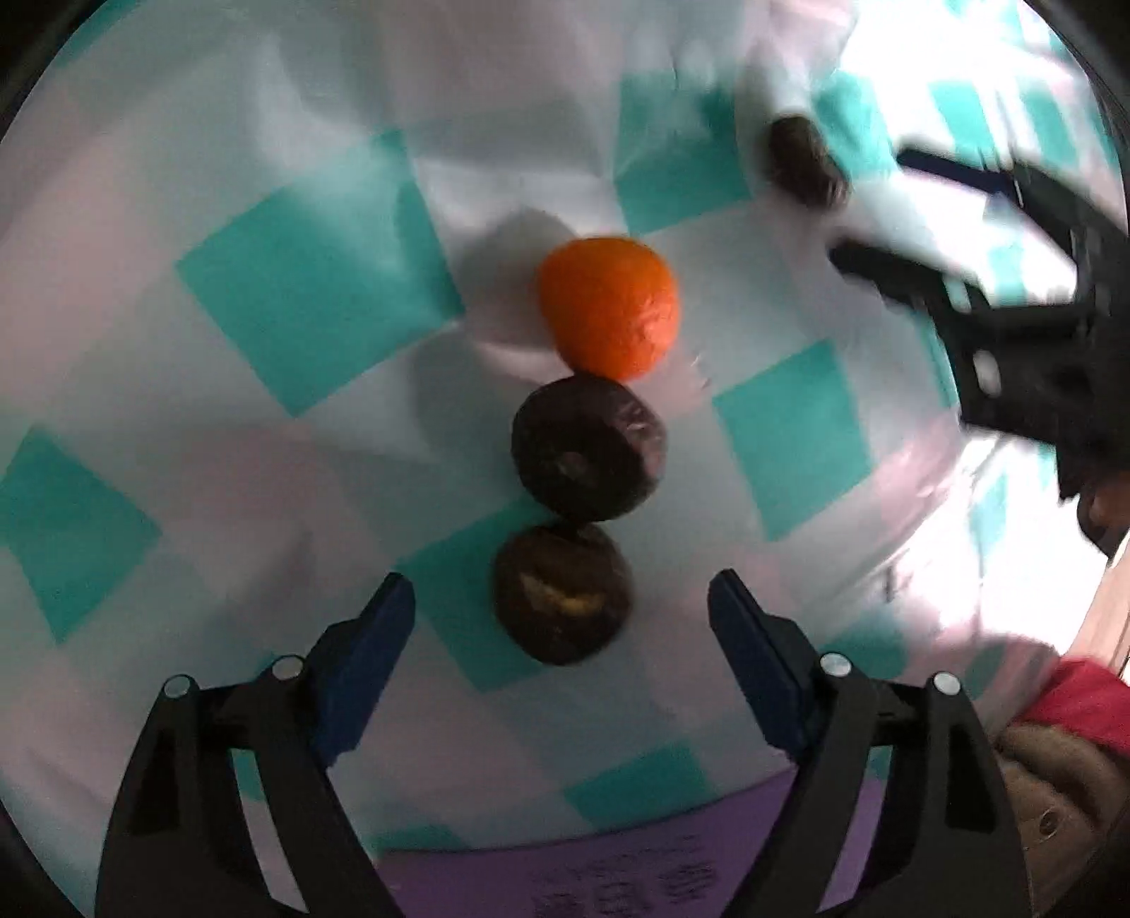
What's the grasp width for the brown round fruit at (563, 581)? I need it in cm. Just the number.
4.0
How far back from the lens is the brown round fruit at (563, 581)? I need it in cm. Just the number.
11.6
